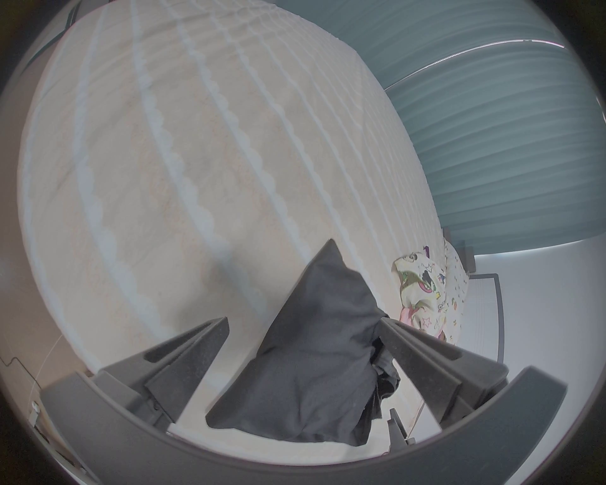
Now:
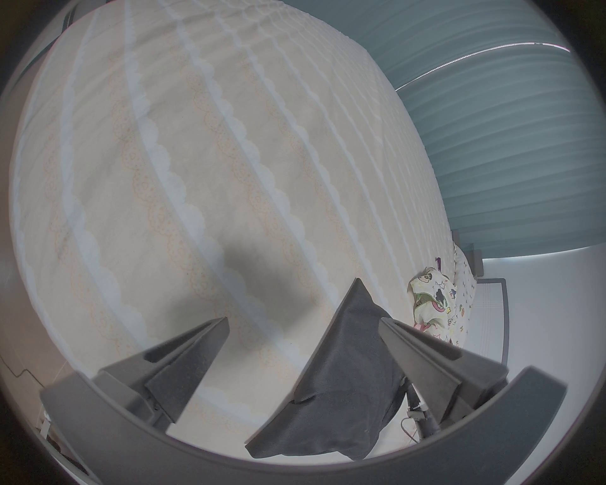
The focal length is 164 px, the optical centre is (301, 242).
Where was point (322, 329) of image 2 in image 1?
[292, 283]
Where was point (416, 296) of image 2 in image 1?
[401, 276]
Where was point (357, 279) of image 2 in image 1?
[330, 240]
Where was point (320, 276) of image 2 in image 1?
[290, 228]
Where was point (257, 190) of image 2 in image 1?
[233, 147]
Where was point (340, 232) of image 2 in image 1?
[312, 194]
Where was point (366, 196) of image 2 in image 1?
[341, 169]
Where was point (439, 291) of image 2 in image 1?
[426, 273]
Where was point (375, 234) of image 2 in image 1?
[351, 204]
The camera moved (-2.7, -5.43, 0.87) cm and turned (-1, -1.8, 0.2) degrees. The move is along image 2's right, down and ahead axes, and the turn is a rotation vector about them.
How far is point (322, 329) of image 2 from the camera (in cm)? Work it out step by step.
Match in image 1: (292, 283)
Lens distortion: too large to triangulate
Depth: about 16.7 cm
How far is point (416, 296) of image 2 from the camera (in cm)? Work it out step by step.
Match in image 1: (401, 276)
Lens distortion: too large to triangulate
Depth: about 33.7 cm
